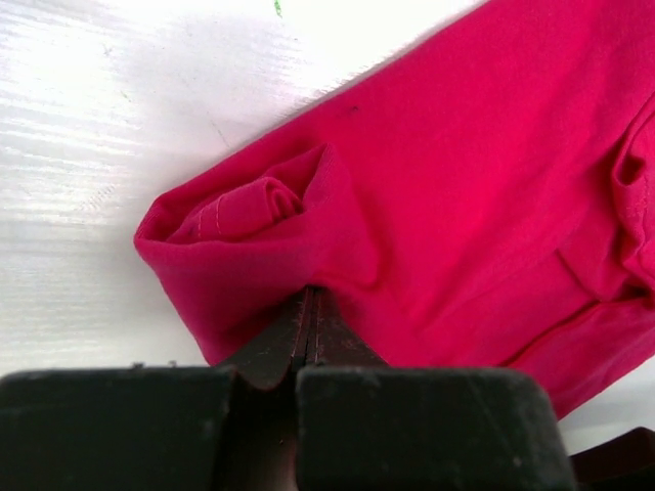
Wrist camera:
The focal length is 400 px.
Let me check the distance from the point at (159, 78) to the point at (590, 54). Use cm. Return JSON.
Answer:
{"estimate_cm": 15.4}
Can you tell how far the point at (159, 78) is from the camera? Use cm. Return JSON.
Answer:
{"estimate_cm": 11.7}
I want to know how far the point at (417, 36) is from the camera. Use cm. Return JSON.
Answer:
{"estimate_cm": 13.5}
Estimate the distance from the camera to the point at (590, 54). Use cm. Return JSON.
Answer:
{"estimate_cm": 14.9}
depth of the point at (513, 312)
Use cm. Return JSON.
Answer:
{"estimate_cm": 19.9}
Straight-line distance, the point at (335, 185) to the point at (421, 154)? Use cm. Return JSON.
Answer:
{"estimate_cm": 4.0}
